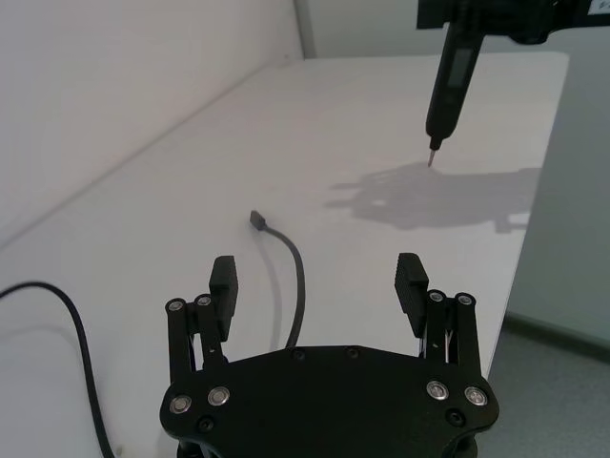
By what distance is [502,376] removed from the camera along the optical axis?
0.839 meters

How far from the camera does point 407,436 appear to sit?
0.088m

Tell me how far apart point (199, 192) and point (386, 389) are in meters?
0.360

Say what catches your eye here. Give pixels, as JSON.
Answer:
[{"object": "data cable", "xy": [277, 233]}]

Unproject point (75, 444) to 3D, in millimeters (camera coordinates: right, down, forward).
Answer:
(-139, 130, 226)

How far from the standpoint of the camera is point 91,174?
51.7cm

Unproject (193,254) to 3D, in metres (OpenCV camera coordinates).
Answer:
(-0.100, 0.022, 0.341)

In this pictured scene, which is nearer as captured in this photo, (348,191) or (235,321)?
(235,321)

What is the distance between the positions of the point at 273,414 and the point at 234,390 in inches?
0.53

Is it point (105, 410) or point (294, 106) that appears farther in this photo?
point (294, 106)

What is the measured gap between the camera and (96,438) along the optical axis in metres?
0.227

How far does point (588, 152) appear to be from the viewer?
61.0 cm

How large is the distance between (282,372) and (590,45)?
665 millimetres

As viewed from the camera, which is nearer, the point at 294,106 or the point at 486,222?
the point at 486,222

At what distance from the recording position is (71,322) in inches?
12.12

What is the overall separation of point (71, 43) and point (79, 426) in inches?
17.68

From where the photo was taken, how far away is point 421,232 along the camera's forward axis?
0.990ft

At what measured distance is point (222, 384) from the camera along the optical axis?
0.104 metres
